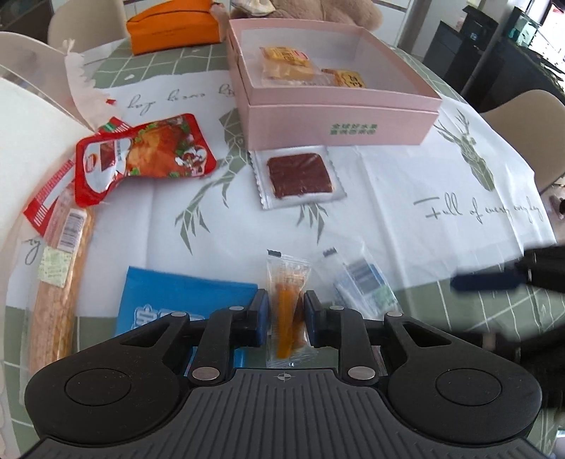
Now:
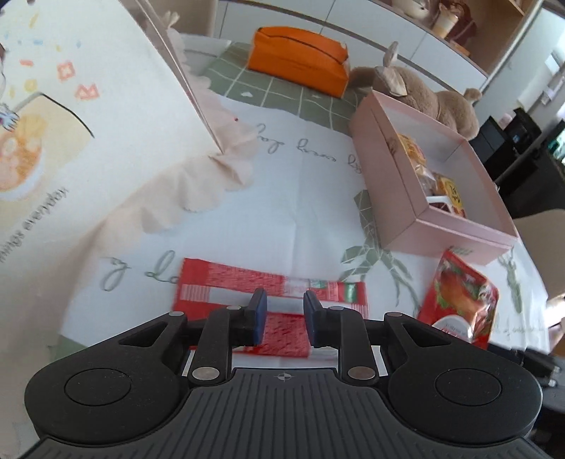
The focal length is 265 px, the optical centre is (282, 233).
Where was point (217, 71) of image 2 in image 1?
[104, 70]
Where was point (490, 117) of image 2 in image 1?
[441, 22]
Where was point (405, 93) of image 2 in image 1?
[272, 9]
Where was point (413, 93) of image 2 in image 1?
[282, 6]
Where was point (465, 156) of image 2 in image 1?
[368, 44]
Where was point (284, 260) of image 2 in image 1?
[144, 194]
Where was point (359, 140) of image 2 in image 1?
[229, 69]
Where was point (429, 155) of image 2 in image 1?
[329, 56]
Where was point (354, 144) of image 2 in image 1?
[230, 74]
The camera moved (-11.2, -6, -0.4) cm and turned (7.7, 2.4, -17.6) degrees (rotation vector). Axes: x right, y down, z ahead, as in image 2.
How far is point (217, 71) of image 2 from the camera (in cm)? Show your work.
In image 1: (104, 70)
Lens distortion: too large to triangulate
Depth ≈ 30.9 cm
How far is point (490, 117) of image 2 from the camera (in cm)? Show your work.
In image 1: (441, 22)
Lens distortion: too large to triangulate
Depth ≈ 149.0 cm
